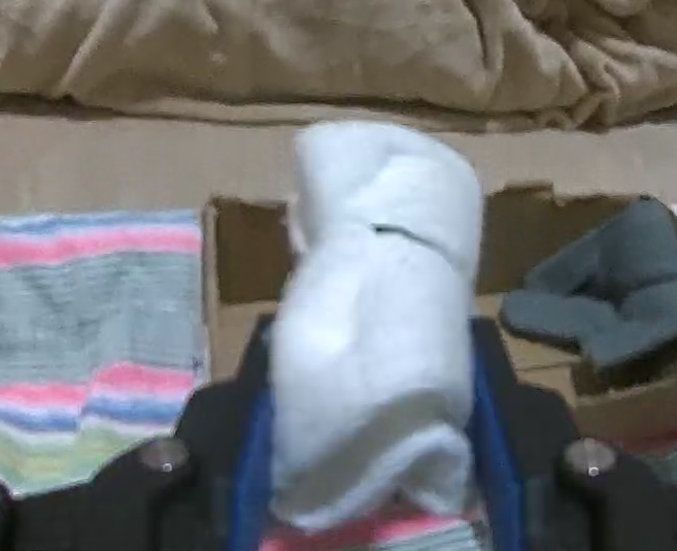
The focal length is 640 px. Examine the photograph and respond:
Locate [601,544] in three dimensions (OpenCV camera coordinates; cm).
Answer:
(3.1, 3.4, 6.7)

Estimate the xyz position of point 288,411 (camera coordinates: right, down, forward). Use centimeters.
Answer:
(-0.8, 2.1, 9.8)

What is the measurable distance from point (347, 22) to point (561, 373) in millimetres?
295

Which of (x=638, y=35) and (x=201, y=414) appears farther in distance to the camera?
(x=638, y=35)

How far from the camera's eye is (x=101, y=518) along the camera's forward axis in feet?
0.230

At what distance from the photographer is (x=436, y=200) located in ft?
0.443

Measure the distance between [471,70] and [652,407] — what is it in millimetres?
324

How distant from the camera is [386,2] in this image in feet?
1.457

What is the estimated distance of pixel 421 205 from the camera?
131mm

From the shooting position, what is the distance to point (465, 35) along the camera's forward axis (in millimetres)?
470

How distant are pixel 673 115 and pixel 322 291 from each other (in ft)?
2.198

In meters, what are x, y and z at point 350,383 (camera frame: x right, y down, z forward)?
(0.002, 0.016, 0.095)

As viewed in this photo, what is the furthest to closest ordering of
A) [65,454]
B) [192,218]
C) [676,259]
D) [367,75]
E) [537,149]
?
[537,149], [367,75], [192,218], [676,259], [65,454]

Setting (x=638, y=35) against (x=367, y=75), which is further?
(x=638, y=35)

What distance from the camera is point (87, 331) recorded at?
300 mm

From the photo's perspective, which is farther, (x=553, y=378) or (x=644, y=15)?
(x=644, y=15)

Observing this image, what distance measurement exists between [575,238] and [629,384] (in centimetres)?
8.9

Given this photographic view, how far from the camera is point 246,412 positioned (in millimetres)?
95

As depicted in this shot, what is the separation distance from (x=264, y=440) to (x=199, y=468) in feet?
0.048

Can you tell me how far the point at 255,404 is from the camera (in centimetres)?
9.6

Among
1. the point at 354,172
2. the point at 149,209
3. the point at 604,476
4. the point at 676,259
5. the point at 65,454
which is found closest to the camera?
the point at 604,476

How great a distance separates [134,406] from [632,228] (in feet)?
0.877

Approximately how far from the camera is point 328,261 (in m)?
0.117
